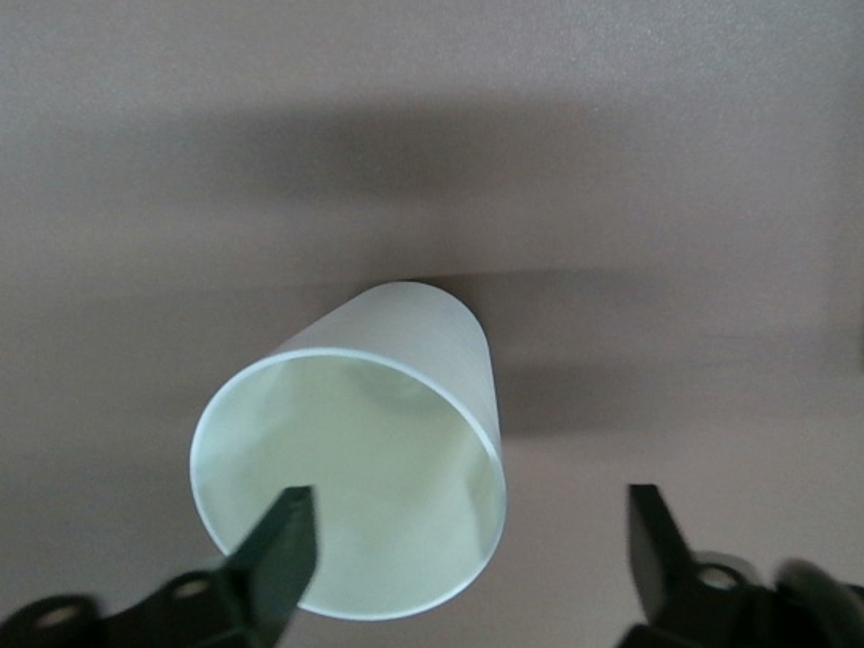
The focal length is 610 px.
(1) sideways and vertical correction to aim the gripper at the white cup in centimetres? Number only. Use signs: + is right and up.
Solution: (-3.8, 0.6)
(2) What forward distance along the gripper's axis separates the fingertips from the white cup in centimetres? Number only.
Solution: 5.6
